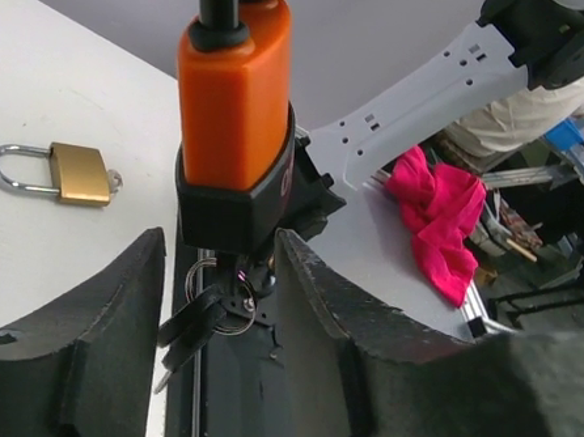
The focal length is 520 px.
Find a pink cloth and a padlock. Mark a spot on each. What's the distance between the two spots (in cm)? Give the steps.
Pink cloth: at (441, 219), depth: about 85.5 cm
Padlock: at (80, 175), depth: about 49.3 cm
Gap in the image plane: about 50.6 cm
Depth gap = 85.5 - 49.3 = 36.2 cm
Total distance = sqrt(gap in the image plane^2 + depth gap^2) = sqrt(50.6^2 + 36.2^2) = 62.2 cm
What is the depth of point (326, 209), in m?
0.508
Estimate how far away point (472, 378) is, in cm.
3.4
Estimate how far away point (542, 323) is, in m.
2.934
